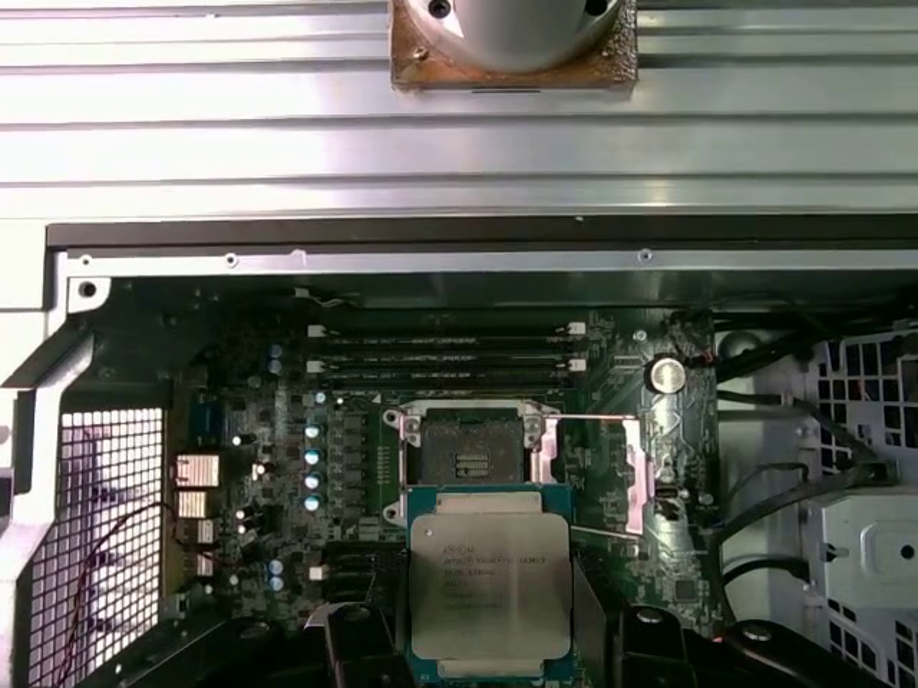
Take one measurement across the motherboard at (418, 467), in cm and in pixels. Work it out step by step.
Physical span ≈ 30.0 cm
Endpoints: (178, 466), (716, 470)
Span in pixels = √((716 - 178)² + (470 - 466)²) = 538 px
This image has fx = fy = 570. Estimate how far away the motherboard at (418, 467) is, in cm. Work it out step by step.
Depth = focal length × physical span / span in pixels = 570 × 30.0 / 538 = 31.8 cm
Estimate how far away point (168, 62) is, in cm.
36.8
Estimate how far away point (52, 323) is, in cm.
19.1
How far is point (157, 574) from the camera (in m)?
0.292
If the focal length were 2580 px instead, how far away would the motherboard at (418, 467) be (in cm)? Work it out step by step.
Depth = focal length × physical span / span in pixels = 2580 × 30.0 / 538 = 143.9 cm
